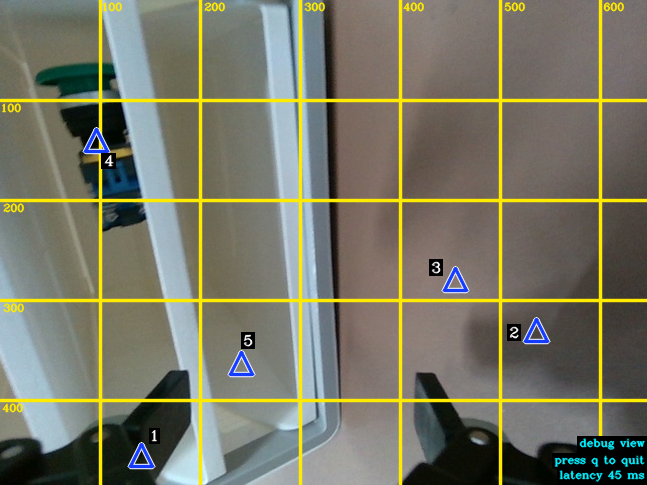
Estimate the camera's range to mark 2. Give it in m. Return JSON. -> {"result_m": 0.125}
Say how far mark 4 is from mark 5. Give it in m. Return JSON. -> {"result_m": 0.213}
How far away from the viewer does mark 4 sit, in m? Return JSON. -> {"result_m": 0.185}
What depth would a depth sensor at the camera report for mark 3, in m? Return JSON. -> {"result_m": 0.152}
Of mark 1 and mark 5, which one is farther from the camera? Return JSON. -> {"result": "mark 5"}
